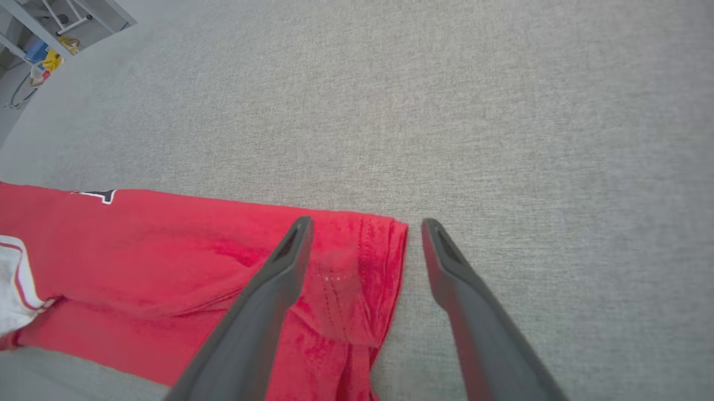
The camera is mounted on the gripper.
**For this image, determine the depth of the surface at (98,370).
[1] 68mm [2] 113mm [3] 190mm [4] 40mm**
3

**How far away does the surface at (172,67) sit from the point where this was shot?
[1] 487mm [2] 290mm [3] 173mm [4] 817mm**
2

**How far into the scene is the surface at (177,110), counting from the camera?
[1] 94mm [2] 255mm [3] 155mm**
2

**Find the depth of the surface at (557,116).
[1] 70mm [2] 150mm [3] 33mm [4] 321mm**
2

**Depth estimate for the surface at (501,248), please.
[1] 138mm [2] 240mm**
1

